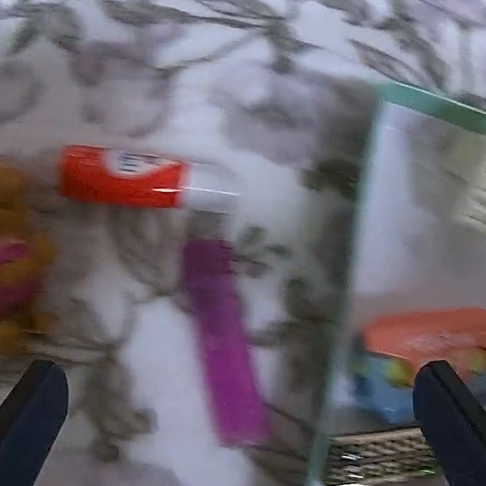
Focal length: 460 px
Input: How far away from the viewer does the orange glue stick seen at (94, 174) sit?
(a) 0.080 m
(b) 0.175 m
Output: (b)
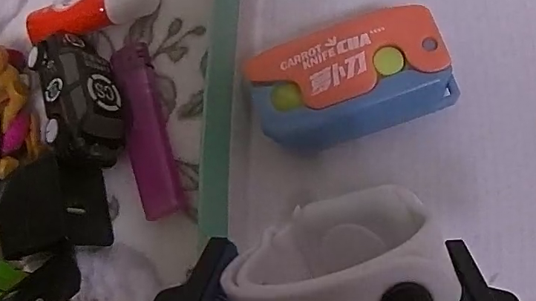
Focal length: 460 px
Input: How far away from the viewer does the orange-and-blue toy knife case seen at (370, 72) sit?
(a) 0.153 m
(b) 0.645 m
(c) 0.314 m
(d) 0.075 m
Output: (a)
